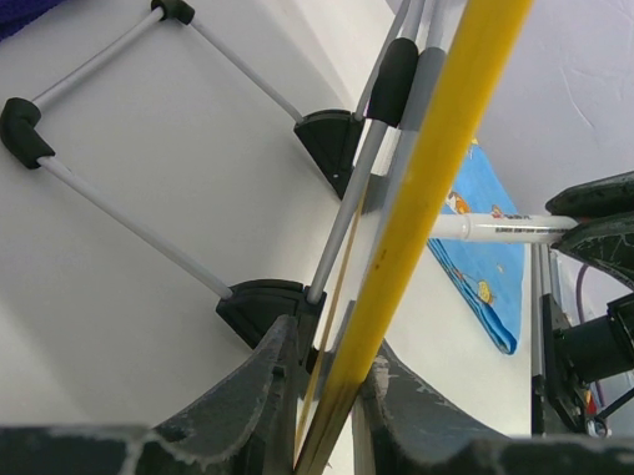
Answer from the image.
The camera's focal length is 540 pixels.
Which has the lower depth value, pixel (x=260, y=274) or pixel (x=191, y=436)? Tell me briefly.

Pixel (x=191, y=436) is the nearer one.

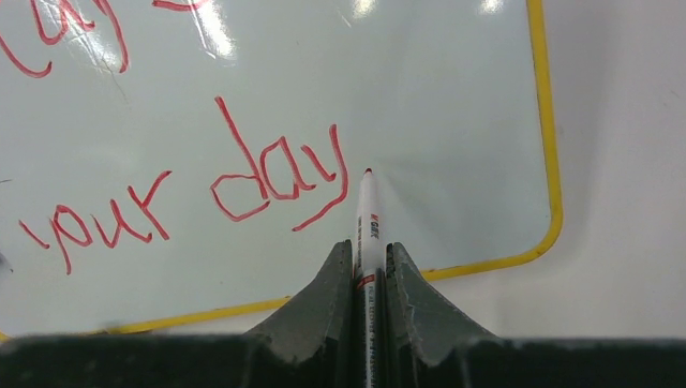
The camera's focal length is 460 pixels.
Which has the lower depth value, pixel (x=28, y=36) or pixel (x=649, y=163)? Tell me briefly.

Pixel (x=28, y=36) is the nearer one.

